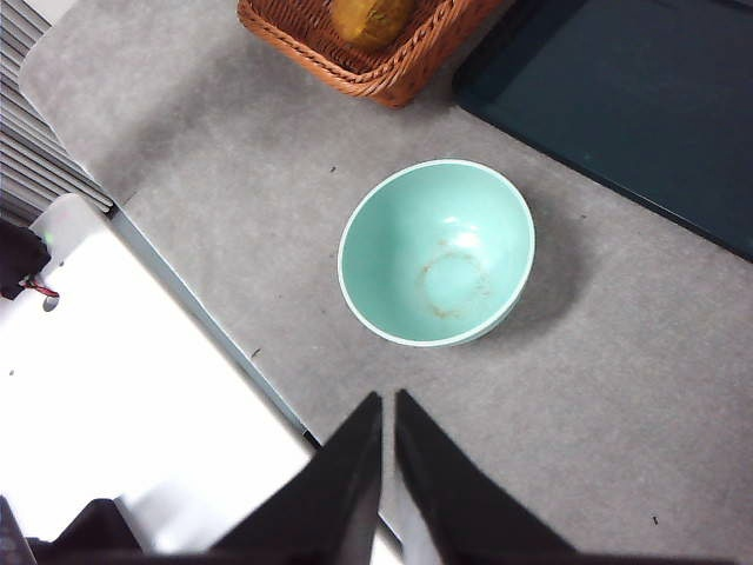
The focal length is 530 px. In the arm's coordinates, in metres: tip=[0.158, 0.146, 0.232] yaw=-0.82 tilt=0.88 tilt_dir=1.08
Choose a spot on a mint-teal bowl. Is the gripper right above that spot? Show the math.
Mint-teal bowl: pixel (435, 258)
Going straight down, the gripper lands at: (522, 484)
Offset right in the image ≈ -0.042 m
Offset up in the image ≈ 0.149 m
Image right, in the arm's axes = (cos(yaw), sin(yaw)) = (cos(-0.82), sin(-0.82)) = (0.682, -0.731)
Image up, in the arm's axes = (-sin(yaw), cos(yaw)) = (0.731, 0.682)
Move = offset right × image right + offset up × image up = -0.042 × (0.682, -0.731) + 0.149 × (0.731, 0.682) = (0.080, 0.132) m
Target = tip + move = (0.158, 0.146) + (0.080, 0.132) = (0.238, 0.278) m
Distance to move = √(0.080² + 0.132²) = 0.154 m
Lined up (within 0.02 m)? 0.154 ≥ 0.02, so no
